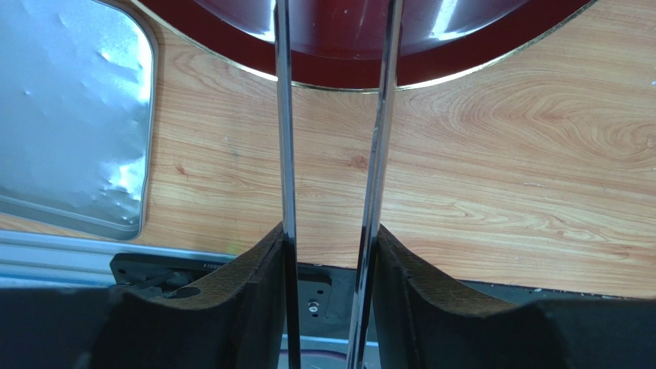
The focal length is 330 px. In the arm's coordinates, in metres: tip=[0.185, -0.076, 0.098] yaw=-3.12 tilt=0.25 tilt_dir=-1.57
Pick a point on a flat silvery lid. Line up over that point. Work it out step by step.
Flat silvery lid: pixel (69, 116)
Spot straight below the gripper: (331, 134)
Offset right in the image ≈ -0.173 m
Offset up in the image ≈ 0.014 m
Image right, in the arm's axes = (cos(yaw), sin(yaw)) = (cos(-3.12), sin(-3.12)) = (-1.000, -0.022)
Image up, in the arm's axes = (-sin(yaw), cos(yaw)) = (0.022, -1.000)
Move = offset right * image right + offset up * image up = -0.173 * (-1.000, -0.022) + 0.014 * (0.022, -1.000) = (0.173, -0.010) m
New position = tip + move = (0.185, -0.076) + (0.173, -0.010) = (0.358, -0.086) m
Length of the move = sqrt(0.173^2 + (-0.010)^2) = 0.173 m
Lined up already (within 0.02 m)? 0.173 >= 0.02, so no
